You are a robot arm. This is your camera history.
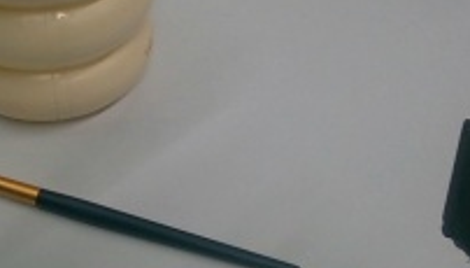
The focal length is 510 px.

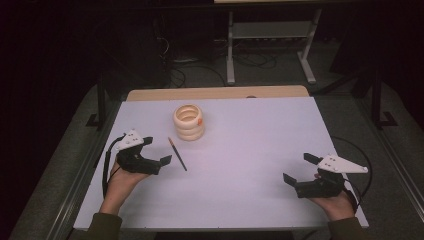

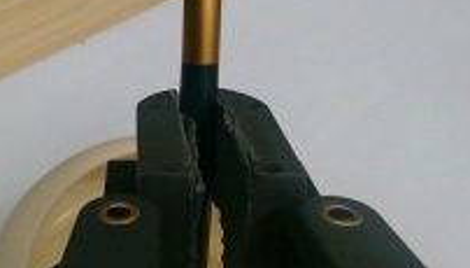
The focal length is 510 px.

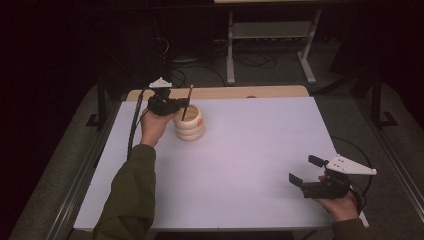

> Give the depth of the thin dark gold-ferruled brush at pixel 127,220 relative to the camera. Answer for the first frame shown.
Close to 20.2 cm.
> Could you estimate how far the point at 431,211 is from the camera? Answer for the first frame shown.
I'd say 24.1 cm.
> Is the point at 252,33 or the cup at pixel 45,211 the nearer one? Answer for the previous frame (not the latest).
The cup at pixel 45,211, I think.
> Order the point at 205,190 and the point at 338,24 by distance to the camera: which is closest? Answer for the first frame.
The point at 205,190 is nearer the lens.
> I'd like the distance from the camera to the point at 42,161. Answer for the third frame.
Depth: 24.9 cm.
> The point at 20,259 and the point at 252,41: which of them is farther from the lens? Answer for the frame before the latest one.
My answer is the point at 252,41.
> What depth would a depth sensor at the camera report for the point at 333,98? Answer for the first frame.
I'd estimate 27.8 cm.
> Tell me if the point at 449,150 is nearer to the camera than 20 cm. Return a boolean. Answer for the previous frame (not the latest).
False
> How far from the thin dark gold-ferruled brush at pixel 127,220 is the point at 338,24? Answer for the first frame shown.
My estimate is 19.0 cm.
